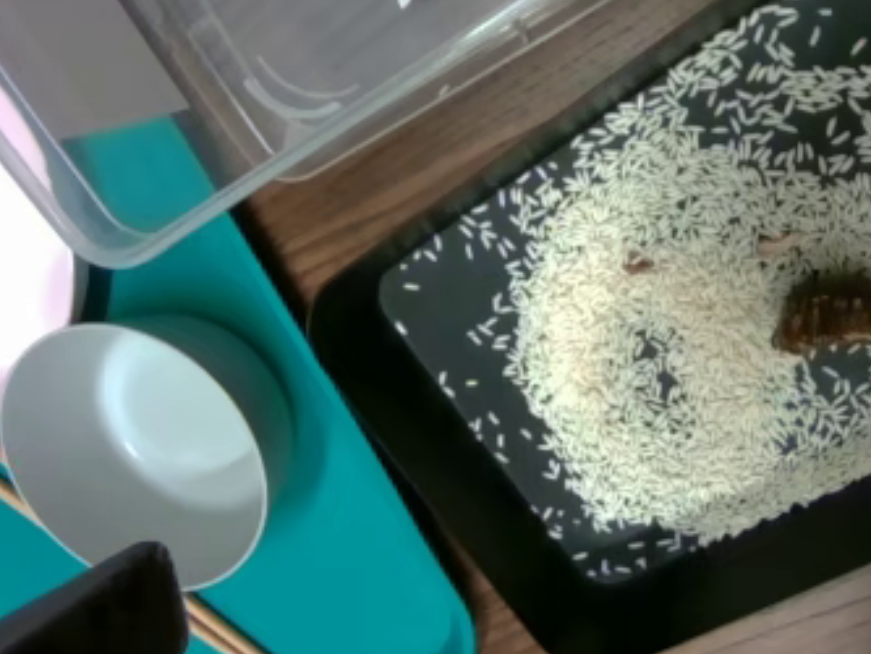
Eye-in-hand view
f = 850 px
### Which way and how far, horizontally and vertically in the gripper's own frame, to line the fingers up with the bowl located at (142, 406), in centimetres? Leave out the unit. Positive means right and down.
[-18.9, 13.9]

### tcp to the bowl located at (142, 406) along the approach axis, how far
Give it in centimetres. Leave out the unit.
25.1

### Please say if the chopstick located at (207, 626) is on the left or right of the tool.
left

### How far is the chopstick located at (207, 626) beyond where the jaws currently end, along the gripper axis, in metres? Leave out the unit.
0.235

